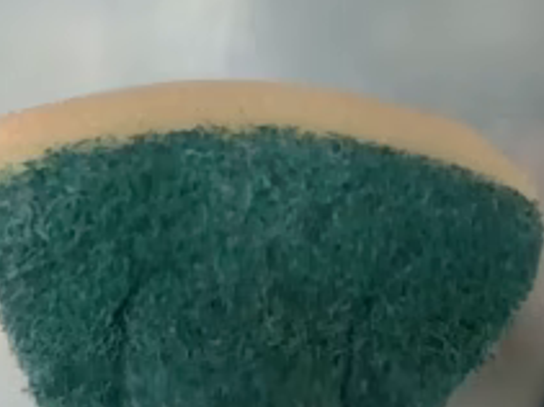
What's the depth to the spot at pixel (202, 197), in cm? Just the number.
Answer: 7.4
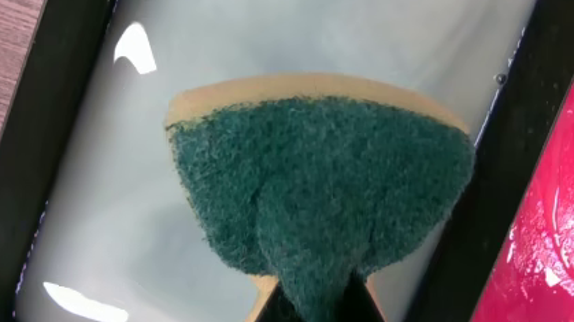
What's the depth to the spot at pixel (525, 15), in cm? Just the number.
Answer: 19.1
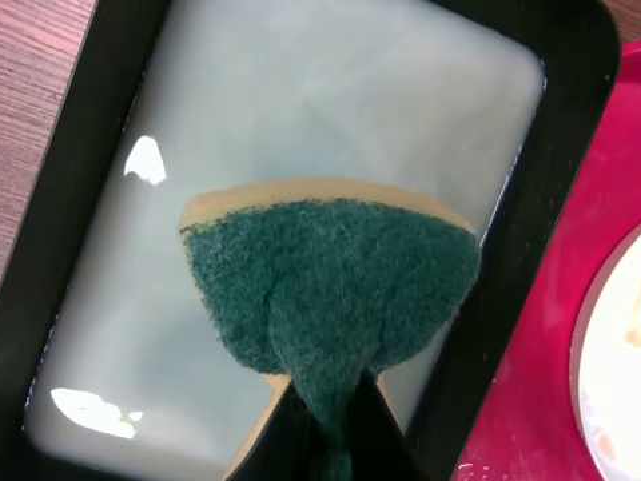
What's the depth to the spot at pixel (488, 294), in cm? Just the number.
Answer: 19.0
